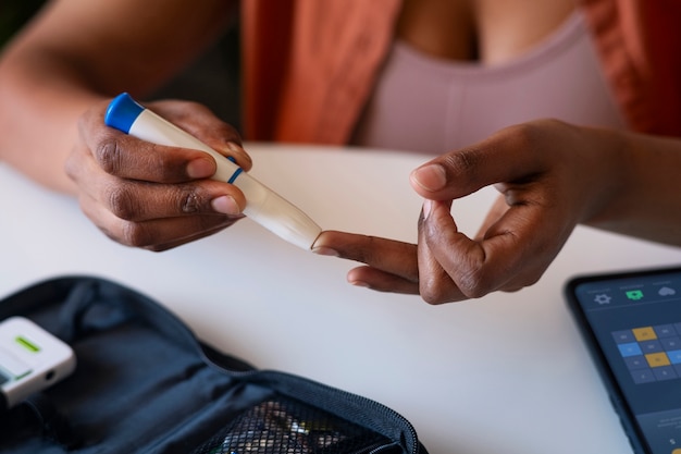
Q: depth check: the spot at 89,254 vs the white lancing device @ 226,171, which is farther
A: The spot at 89,254
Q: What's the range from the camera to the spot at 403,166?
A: 64.6 centimetres
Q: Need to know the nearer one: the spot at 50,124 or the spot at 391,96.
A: The spot at 50,124
